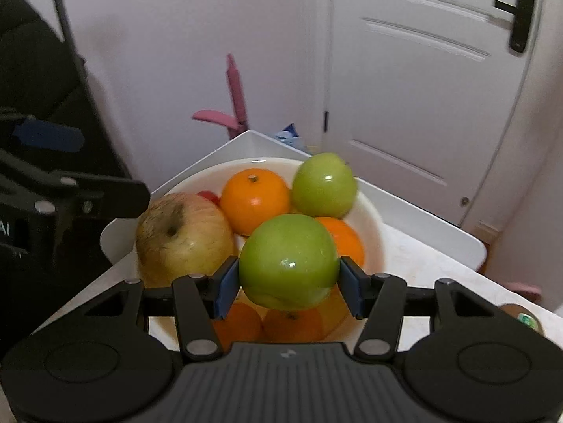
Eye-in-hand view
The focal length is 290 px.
Destination is the bowl at (362, 217). Moving the green apple at (288, 260) there: closer to the camera or farther from the camera? Answer: farther
Compared with 0.03 m, is the green apple at (288, 260) wider? (yes/no) Answer: yes
